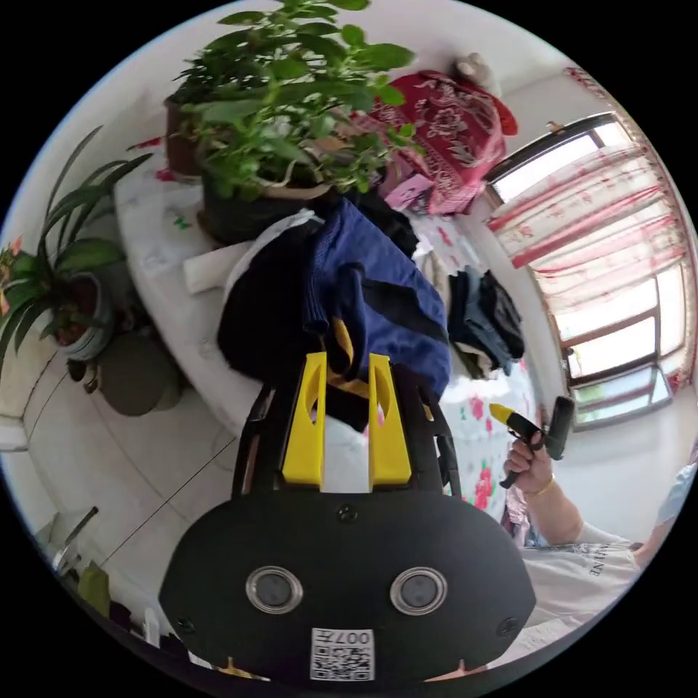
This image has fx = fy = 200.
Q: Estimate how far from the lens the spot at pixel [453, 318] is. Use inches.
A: Somewhere near 26.7 in.
